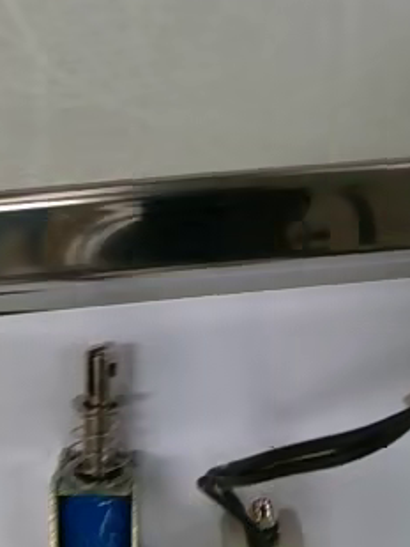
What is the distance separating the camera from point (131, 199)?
92 millimetres

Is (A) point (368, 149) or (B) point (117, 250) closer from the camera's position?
(B) point (117, 250)

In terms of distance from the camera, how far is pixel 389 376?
0.427 feet

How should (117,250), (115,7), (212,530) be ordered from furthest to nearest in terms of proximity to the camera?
(212,530)
(115,7)
(117,250)

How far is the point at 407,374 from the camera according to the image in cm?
13.0

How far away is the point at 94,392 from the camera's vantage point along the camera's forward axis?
0.413ft

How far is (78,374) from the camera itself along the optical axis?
0.128 meters

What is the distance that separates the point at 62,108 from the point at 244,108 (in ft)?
0.100

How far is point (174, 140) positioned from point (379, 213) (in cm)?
4.2

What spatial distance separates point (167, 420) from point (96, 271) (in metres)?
0.046

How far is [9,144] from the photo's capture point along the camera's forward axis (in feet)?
0.392

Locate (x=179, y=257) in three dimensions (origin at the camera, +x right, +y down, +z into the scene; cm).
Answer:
(-0.3, -0.2, 9.4)

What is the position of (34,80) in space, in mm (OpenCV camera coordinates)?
(-28, -32, 118)

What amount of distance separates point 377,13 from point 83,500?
9.7 cm

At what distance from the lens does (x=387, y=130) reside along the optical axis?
0.122 m

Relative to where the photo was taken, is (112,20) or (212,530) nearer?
(112,20)

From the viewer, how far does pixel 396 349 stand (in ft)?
0.423
